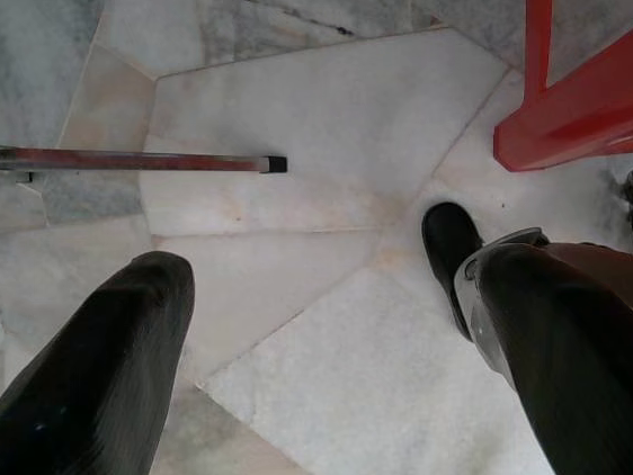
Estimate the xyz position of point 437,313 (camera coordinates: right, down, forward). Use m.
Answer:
(0.163, 0.103, 0.622)

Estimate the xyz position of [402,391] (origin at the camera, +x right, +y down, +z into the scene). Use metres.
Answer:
(0.120, 0.215, 0.640)

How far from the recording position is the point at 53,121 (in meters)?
0.68

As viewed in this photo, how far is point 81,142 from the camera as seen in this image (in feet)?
2.20

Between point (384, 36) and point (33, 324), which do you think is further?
point (33, 324)

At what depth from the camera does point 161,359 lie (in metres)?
0.08

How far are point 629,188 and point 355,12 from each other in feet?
1.33

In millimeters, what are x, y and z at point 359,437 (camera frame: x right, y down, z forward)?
(62, 288, 657)

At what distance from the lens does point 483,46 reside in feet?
1.90

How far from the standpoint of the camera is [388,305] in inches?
24.85

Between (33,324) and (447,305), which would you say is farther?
(33,324)

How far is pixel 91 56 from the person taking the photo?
65.7 centimetres

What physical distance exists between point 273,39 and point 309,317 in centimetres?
38.4

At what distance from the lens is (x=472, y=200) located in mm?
600

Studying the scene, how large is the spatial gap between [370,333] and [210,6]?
50.0 cm

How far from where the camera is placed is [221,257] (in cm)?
66.1

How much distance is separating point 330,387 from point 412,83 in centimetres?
43.1

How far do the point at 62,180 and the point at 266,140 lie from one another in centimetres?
32.1

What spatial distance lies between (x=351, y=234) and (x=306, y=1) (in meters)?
0.31

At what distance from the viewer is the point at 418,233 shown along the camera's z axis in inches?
24.24

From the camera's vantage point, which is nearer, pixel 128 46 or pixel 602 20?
pixel 602 20
